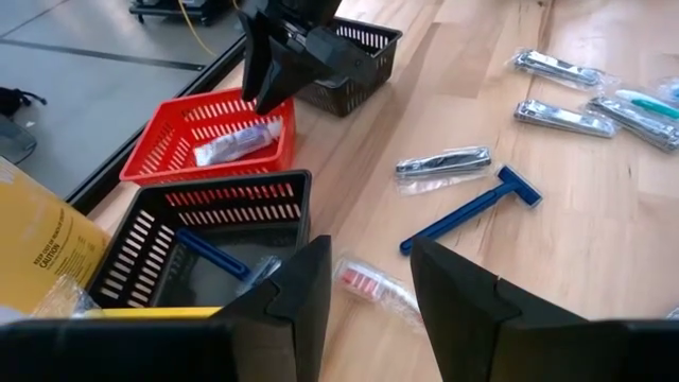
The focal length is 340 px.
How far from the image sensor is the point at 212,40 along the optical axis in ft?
8.297

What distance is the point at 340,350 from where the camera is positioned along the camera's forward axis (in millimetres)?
232

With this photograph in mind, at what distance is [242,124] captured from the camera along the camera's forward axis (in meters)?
0.374

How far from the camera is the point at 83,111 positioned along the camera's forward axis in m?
2.265

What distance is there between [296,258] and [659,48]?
0.462 m

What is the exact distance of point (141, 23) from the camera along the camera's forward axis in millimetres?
3009

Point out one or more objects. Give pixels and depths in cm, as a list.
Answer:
- razor (473, 207): 26.3 cm

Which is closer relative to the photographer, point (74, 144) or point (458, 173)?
point (458, 173)

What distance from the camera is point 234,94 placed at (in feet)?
1.155

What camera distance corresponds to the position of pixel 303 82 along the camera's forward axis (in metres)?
0.312

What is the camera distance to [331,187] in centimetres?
32.3

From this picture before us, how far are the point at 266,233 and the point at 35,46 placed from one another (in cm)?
426.6

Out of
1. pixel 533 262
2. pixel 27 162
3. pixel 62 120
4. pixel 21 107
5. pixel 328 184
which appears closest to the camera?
pixel 533 262

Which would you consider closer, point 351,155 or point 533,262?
point 533,262

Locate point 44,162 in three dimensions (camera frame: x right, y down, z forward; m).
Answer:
(-1.747, -0.184, 1.990)

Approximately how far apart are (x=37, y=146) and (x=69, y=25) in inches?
77.65

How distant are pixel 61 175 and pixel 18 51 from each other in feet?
7.353

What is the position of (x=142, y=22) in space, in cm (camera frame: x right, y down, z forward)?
(-177.2, -152.4, 302.1)
